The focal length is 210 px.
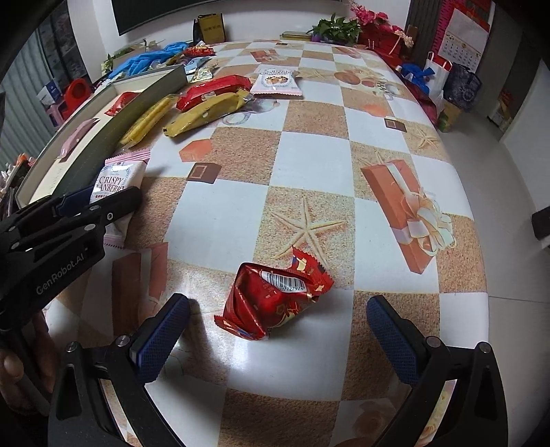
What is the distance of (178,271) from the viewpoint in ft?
0.39

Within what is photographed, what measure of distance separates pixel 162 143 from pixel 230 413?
226 millimetres

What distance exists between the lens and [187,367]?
9.4 centimetres

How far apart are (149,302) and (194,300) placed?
0.03m

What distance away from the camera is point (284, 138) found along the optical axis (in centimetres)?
17.0

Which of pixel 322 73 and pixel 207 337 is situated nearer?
pixel 207 337

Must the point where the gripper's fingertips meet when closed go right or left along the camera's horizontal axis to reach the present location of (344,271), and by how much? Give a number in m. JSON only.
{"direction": "right", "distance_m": 0.038}

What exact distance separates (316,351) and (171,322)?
0.07m

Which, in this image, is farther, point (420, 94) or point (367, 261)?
point (420, 94)

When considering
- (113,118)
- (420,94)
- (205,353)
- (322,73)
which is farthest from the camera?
(420,94)

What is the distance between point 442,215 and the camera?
0.13 metres

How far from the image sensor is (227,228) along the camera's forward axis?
13.2cm

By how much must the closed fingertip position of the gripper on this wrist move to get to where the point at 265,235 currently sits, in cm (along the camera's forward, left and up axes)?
(0.0, 0.9, 3.6)

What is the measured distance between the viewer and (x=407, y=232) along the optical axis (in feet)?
0.42

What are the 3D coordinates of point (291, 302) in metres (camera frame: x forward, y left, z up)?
(0.084, -0.006, -0.027)

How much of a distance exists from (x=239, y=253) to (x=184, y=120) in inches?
5.85

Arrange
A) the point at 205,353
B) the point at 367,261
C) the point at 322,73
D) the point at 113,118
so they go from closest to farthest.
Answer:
the point at 205,353, the point at 367,261, the point at 113,118, the point at 322,73

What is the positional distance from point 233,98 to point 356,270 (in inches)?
7.49

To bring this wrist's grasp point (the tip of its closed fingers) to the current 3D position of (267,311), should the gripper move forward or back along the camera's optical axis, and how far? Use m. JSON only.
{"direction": "back", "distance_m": 0.046}

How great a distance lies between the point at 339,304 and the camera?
110 mm

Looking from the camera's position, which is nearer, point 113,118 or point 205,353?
point 205,353

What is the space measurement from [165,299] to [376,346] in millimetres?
126

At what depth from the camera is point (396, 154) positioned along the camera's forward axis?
0.536 feet

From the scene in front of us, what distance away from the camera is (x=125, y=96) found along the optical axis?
7.57 inches

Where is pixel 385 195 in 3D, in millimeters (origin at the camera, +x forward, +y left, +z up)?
(143, -81, 30)

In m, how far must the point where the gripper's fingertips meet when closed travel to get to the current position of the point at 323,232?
0.05

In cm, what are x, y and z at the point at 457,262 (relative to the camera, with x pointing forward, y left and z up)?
(11.6, -13.5, -2.1)
